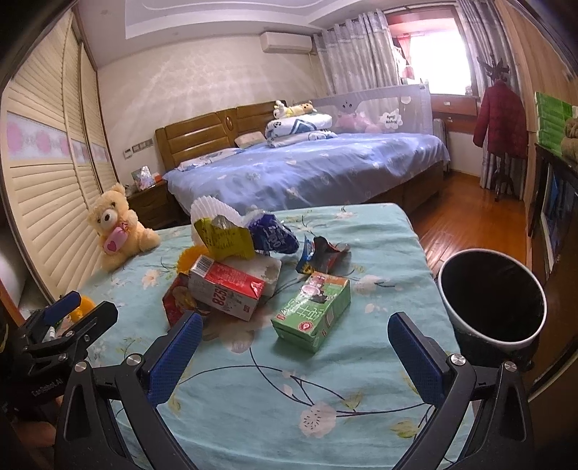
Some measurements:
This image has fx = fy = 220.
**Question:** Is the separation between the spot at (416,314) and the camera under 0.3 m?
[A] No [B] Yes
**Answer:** B

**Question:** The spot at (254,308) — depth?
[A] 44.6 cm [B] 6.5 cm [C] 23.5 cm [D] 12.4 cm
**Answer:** C

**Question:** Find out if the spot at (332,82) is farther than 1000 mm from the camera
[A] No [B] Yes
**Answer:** B

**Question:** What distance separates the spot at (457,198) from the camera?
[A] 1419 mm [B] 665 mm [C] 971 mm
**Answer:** A

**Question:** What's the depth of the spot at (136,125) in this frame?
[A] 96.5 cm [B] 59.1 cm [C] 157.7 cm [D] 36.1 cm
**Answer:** C

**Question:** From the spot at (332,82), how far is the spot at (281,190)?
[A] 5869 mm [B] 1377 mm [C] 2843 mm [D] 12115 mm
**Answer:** C

